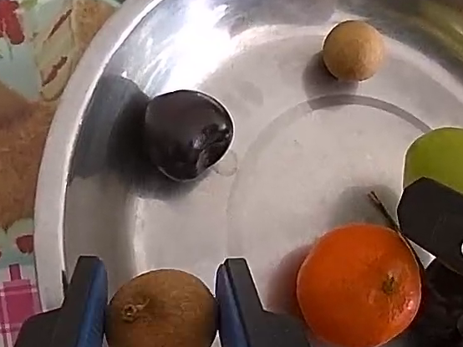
Q1. If a lamp at the camera lit two equally pale objects, which would get more light, the brown kiwi at column 162, row 315 or the small tan fruit at column 353, row 48?
A1. the brown kiwi

Q2. Suppose the image is mirrored across its vertical midline. Is the brown kiwi at column 162, row 315 then left or right of centre?
A2. right

Q3. Were the photo printed and hung upside down on a wall, which of the dark plum at column 185, row 126 or the brown kiwi at column 162, row 315 would be seen nearer the ceiling?
A3. the brown kiwi

Q4. Working left-to-right across the frame, which of the small tan fruit at column 353, row 48 and the brown kiwi at column 162, row 315 gets handled last, the small tan fruit at column 353, row 48 or the brown kiwi at column 162, row 315?
A4. the small tan fruit

Q5. Suppose two copies of the small tan fruit at column 353, row 48 slid sideways at the same speed in opposite directions. Which way, right or left, is the one that exits the photo last going?
A5. left

